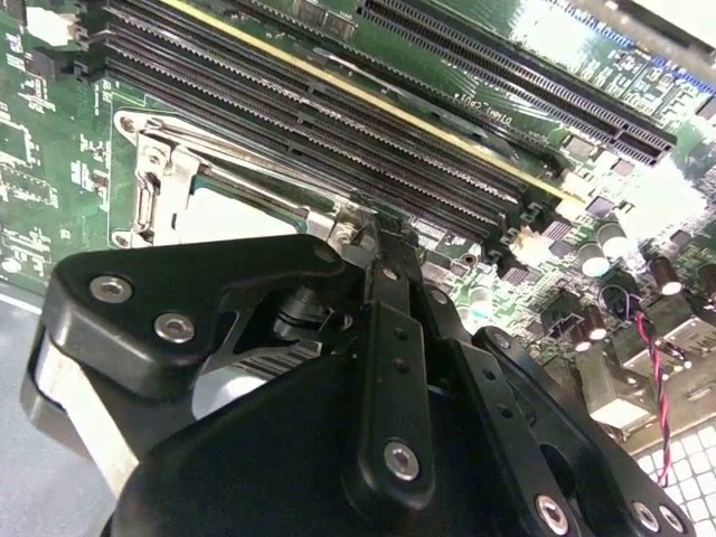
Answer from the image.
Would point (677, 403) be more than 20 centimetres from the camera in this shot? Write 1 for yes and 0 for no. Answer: 0
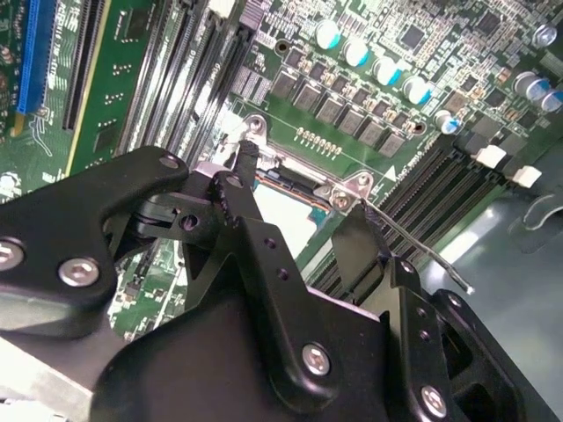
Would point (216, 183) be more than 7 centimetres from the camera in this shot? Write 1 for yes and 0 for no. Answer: 1
